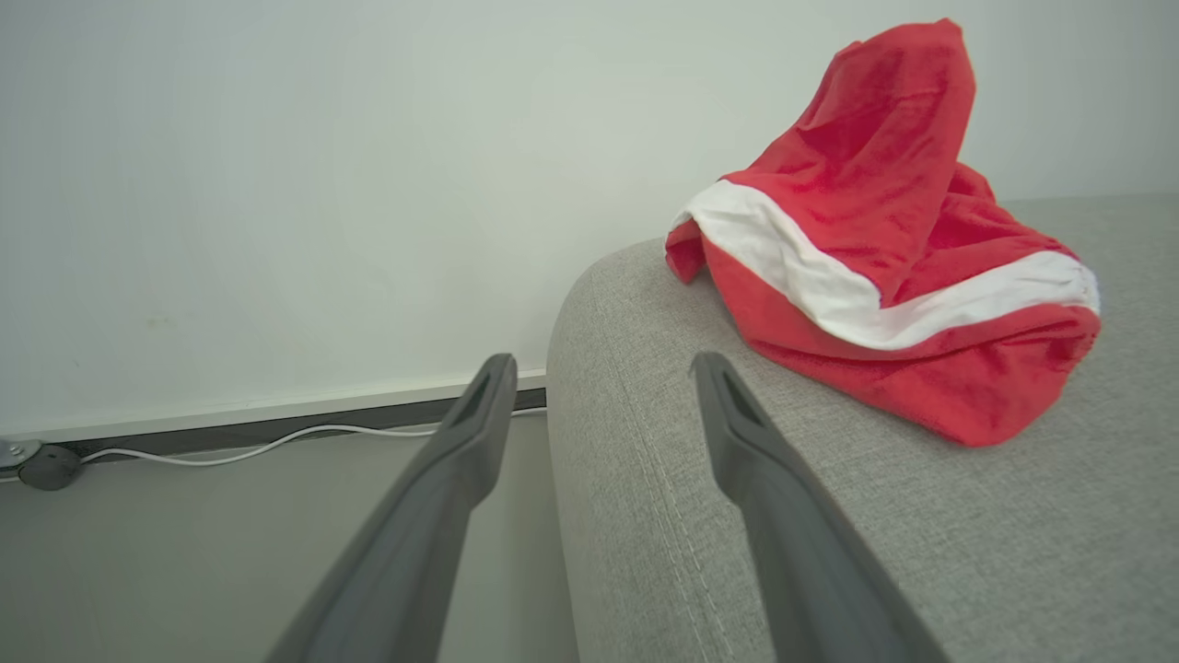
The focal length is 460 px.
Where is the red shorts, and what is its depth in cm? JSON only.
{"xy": [883, 275], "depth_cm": 17.6}
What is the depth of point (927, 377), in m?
0.174
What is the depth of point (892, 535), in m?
0.148
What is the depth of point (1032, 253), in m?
0.174
